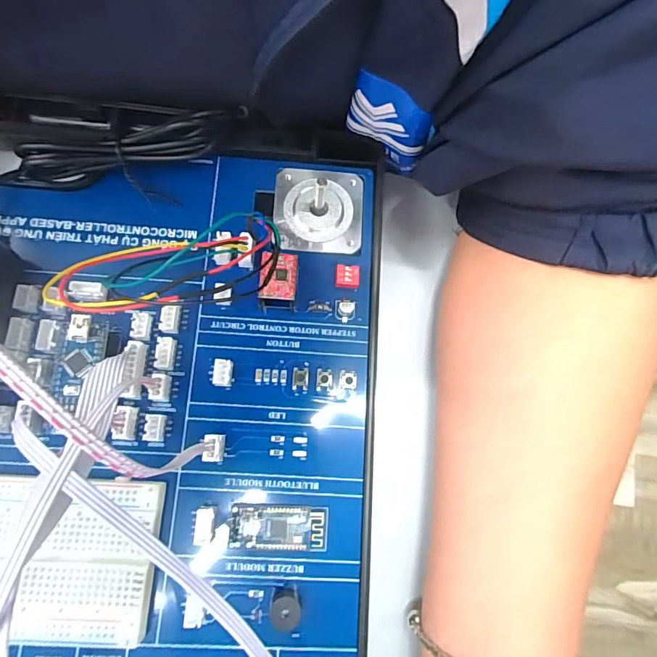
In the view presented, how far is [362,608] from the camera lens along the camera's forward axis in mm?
173

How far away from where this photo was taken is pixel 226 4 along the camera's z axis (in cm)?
16.4

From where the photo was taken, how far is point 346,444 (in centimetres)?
18.7

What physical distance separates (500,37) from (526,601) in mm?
195

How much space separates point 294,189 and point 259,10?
2.81 inches

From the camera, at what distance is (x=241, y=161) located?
0.215 meters

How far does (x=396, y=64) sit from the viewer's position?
0.558ft

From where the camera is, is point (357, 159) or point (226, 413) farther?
point (357, 159)

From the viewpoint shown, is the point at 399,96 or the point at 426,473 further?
the point at 426,473

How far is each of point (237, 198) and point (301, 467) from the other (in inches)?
4.96

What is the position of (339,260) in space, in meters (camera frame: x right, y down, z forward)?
(0.005, -0.031, 0.201)

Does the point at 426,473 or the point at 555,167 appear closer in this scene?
the point at 555,167

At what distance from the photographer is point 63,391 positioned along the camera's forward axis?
17.0 cm

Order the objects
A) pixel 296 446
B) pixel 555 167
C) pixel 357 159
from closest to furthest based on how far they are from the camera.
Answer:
pixel 555 167 < pixel 296 446 < pixel 357 159

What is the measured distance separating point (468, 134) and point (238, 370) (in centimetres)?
13.2

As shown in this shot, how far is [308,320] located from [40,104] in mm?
166

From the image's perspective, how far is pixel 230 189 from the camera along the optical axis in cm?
21.2

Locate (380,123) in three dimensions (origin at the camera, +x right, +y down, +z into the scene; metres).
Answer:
(0.024, -0.093, 0.203)

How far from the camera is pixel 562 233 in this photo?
17.9 cm

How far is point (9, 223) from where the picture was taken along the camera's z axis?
199mm

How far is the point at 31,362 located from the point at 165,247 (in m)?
0.071

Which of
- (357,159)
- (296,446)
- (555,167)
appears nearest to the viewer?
(555,167)

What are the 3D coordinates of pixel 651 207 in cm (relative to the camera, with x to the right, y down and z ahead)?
(12.4, -4.6, 17.2)
